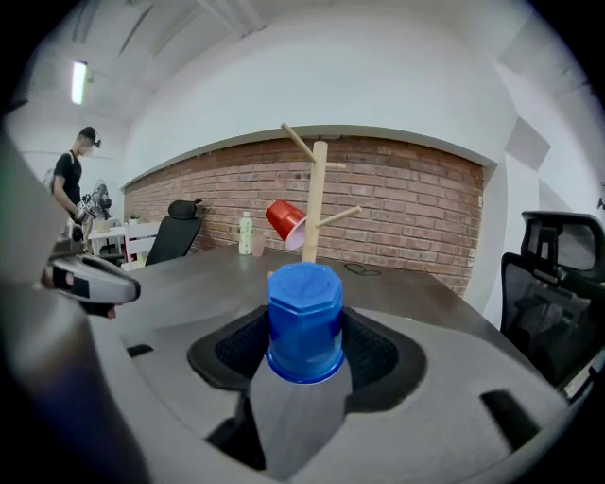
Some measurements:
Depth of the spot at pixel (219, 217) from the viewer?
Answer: 983 mm
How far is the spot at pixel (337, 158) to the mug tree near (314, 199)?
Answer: 649 mm
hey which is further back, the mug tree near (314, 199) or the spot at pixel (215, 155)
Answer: The spot at pixel (215, 155)
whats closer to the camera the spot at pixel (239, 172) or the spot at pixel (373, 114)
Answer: The spot at pixel (373, 114)
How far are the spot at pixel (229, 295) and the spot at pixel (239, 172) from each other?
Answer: 848 mm
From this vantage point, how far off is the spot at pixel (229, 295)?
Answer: 349 mm
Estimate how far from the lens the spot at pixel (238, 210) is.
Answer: 923 mm
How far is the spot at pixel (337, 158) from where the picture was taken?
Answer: 705 mm
